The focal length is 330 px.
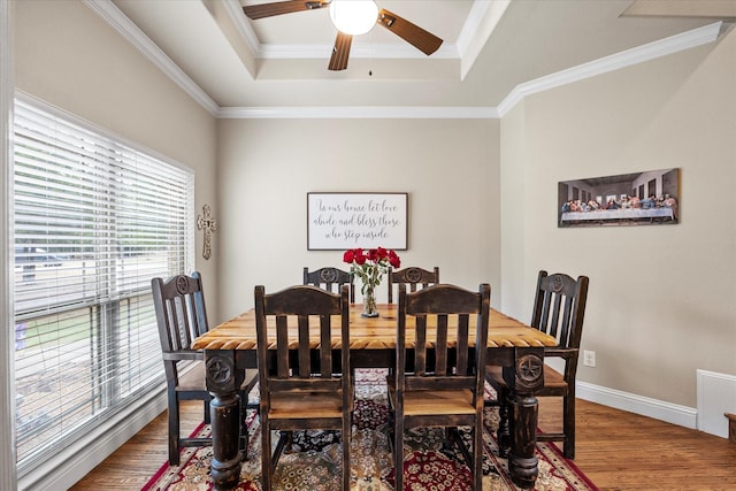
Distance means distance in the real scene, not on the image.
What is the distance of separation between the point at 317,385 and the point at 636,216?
2.64 metres

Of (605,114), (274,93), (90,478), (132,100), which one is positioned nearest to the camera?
(90,478)

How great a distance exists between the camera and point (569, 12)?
2076mm

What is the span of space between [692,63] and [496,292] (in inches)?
93.0

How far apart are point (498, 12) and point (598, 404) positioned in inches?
119

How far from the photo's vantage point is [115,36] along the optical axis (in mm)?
2098

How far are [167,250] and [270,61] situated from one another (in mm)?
1879

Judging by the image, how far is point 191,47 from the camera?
2.46 m

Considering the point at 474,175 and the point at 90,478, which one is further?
the point at 474,175

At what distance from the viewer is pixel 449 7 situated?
7.96 feet

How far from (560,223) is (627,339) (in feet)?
3.41

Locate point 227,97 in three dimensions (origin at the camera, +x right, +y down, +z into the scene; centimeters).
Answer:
(-140, -147, 329)

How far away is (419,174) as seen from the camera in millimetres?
3611

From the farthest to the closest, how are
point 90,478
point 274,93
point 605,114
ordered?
point 274,93 > point 605,114 > point 90,478

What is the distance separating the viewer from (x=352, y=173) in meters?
3.60

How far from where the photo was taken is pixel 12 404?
1.26 metres

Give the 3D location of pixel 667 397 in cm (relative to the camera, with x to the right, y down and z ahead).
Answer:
(219, 111, 242)

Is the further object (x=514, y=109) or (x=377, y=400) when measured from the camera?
(x=514, y=109)

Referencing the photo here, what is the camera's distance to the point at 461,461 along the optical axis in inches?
75.9

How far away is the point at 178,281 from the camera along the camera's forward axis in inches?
81.2

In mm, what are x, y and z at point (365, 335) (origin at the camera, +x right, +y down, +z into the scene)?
(-15, 480, 1771)

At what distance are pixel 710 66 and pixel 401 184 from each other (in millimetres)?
2439

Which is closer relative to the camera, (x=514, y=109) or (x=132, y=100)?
(x=132, y=100)
